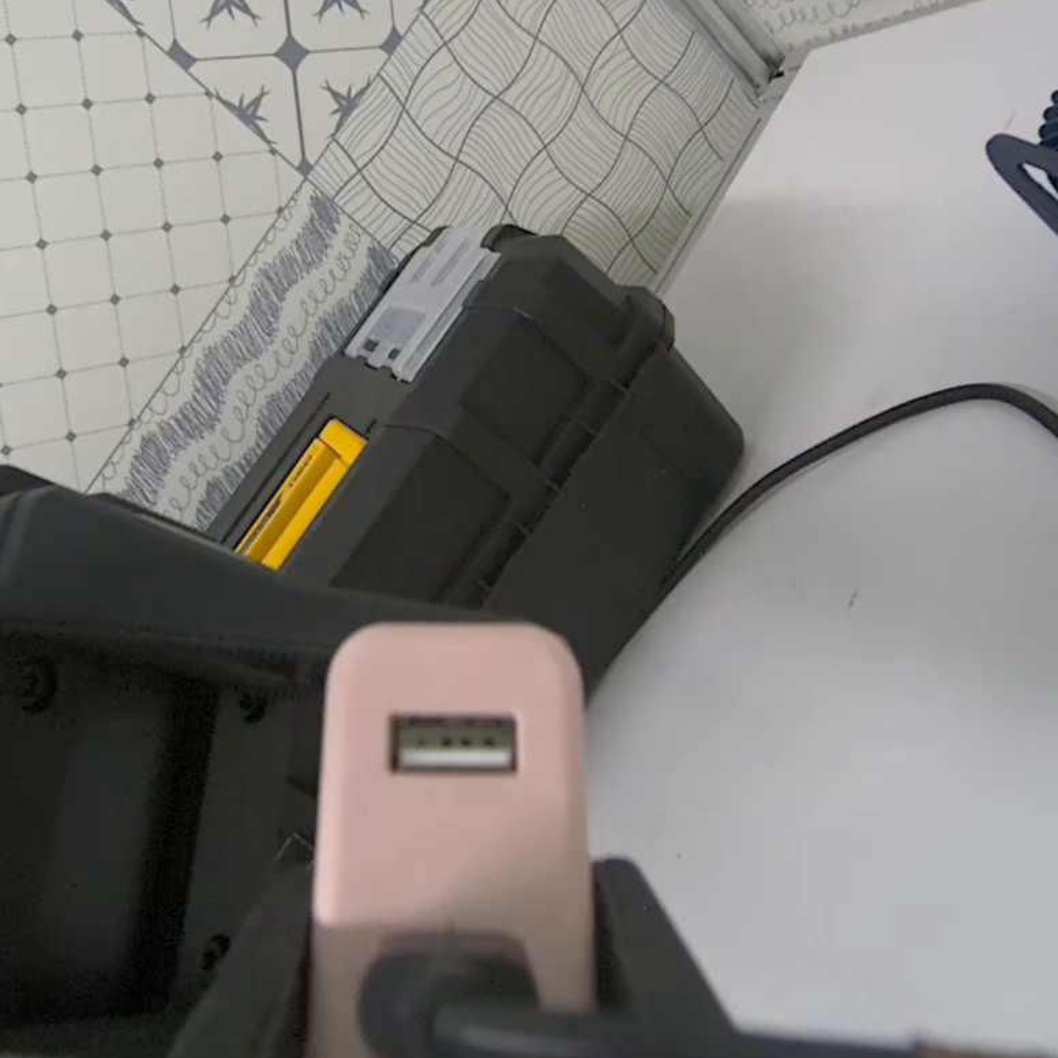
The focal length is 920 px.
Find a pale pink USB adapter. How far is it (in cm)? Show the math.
Pixel: (453, 705)
Endpoints: (314, 877), (590, 886)
Size in the image = √((590 − 314)² + (886 − 877)²) = 276 px
Actual size ≈ 2.4 cm
Distance = focal length × actual size ÷ size in the image = 920 × 2.4 ÷ 276 = 8.0 cm
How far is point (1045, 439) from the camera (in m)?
0.402
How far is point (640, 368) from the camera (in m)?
0.482
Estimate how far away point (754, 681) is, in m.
0.449
